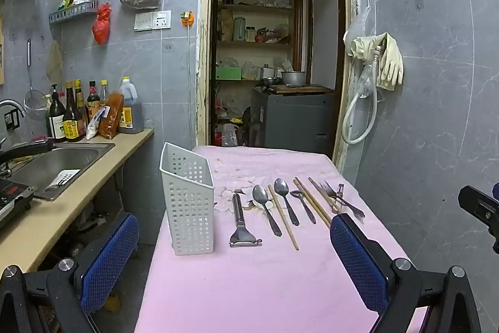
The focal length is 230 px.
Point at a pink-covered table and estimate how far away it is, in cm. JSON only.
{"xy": [238, 301], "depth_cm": 28.2}
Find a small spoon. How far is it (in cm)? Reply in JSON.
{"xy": [301, 197], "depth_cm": 55.4}
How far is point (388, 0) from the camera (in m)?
0.729
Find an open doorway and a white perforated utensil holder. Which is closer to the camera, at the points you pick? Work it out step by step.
Open doorway: pixel (268, 37), depth ~ 211.7 cm
White perforated utensil holder: pixel (188, 205), depth ~ 33.2 cm
Comparison: 33.2 < 211.7
Closer: white perforated utensil holder
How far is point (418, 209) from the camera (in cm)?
65.0
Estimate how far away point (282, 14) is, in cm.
207.4
